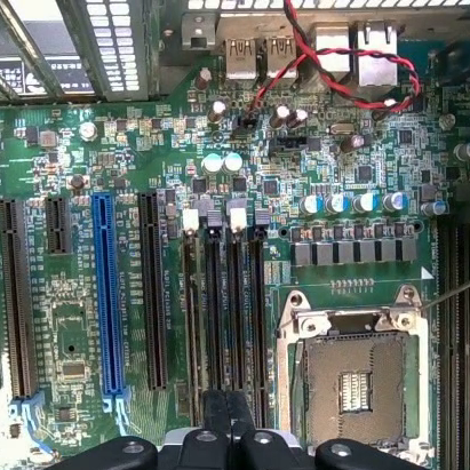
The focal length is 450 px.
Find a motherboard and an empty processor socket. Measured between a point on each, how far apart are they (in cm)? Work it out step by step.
Motherboard: at (64, 138), depth ≈ 20.6 cm
Empty processor socket: at (356, 383), depth ≈ 22.0 cm
Gap across the image ≈ 18.1 cm
Depth gap = 22.0 − 20.6 = 1.4 cm
Straight-line distance = √(gap across the image² + depth gap²) = √(18.1² + 1.4²) = 18.2 cm
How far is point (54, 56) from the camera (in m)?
0.161
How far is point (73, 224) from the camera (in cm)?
20.8
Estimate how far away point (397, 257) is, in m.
0.213
